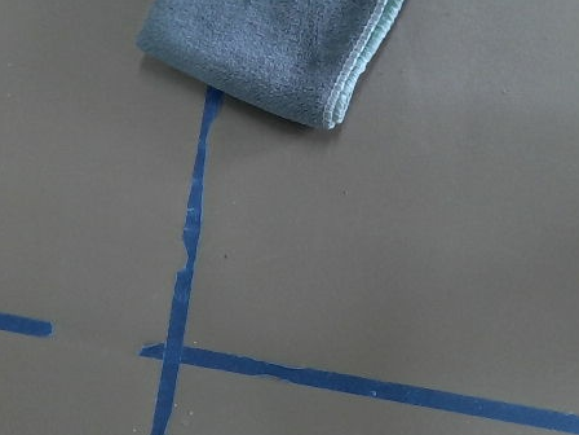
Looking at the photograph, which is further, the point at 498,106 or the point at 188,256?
the point at 188,256

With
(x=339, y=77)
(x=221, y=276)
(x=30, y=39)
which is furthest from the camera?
(x=30, y=39)

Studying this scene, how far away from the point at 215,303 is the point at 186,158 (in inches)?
3.24

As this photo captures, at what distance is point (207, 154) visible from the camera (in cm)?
33.8

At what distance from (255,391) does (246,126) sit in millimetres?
146

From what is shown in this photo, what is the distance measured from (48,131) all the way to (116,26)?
0.235ft

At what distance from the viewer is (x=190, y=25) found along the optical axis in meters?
0.319

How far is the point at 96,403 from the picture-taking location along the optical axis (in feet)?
1.115

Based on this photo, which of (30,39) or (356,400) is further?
(30,39)

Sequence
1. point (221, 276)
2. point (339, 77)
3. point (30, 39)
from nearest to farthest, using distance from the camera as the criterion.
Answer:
point (339, 77) < point (221, 276) < point (30, 39)

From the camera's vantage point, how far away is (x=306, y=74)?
0.309 metres

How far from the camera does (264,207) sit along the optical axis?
1.083ft

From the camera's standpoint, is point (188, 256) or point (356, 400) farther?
point (188, 256)

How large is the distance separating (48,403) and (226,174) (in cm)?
16.5

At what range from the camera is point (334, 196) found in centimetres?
32.4

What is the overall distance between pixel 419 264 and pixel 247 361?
0.107 meters

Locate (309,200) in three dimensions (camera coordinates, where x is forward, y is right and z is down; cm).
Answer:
(32.6, 1.1, -0.9)

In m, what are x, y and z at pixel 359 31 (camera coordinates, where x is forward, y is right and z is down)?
(0.308, 0.036, -0.094)

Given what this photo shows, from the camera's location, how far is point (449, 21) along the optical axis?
0.319 meters

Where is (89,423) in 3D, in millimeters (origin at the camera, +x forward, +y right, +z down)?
(340, -112, 116)

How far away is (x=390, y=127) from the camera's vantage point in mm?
321

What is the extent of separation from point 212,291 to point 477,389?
0.497ft

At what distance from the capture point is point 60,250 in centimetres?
35.0
